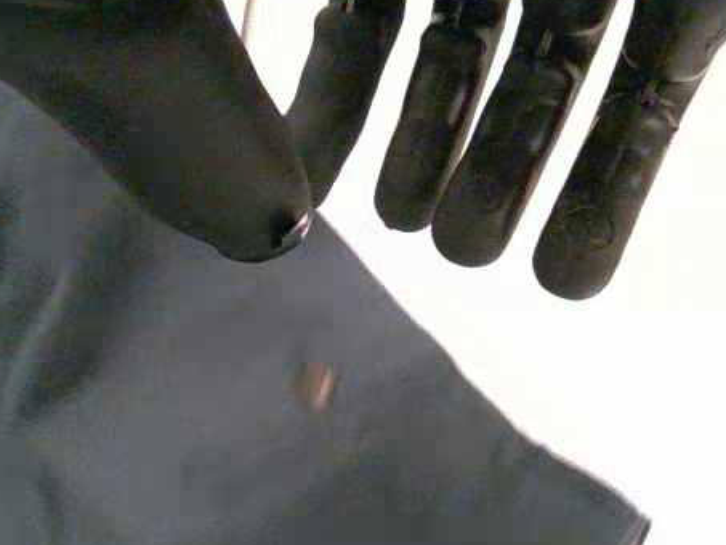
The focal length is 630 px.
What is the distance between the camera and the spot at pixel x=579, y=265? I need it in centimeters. 12.1
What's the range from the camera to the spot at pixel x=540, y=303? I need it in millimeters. 440
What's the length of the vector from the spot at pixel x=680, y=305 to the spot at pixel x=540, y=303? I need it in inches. 5.4
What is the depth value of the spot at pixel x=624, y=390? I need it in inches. 14.6
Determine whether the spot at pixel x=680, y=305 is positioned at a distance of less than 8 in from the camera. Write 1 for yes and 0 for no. 0
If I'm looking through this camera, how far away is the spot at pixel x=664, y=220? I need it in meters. 0.569
